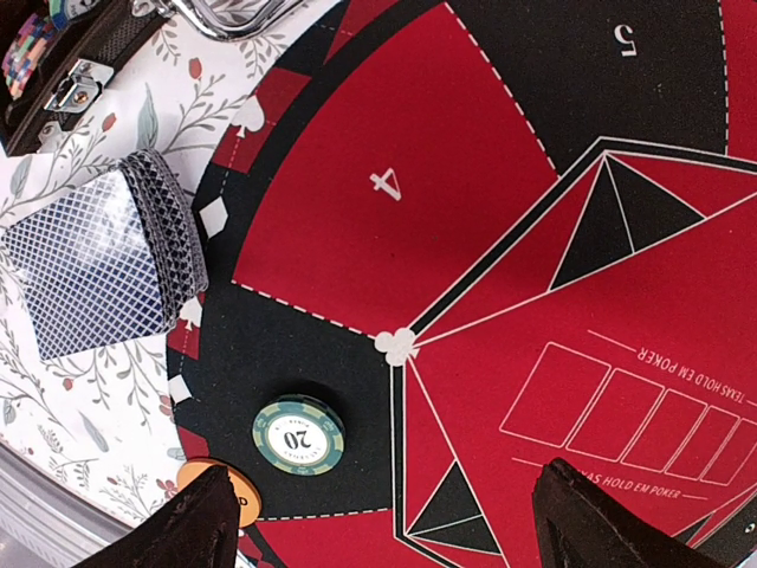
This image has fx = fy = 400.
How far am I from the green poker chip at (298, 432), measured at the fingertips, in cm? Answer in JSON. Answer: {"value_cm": 7.4}
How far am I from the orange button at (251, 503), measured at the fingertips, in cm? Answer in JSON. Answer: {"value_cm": 12.5}
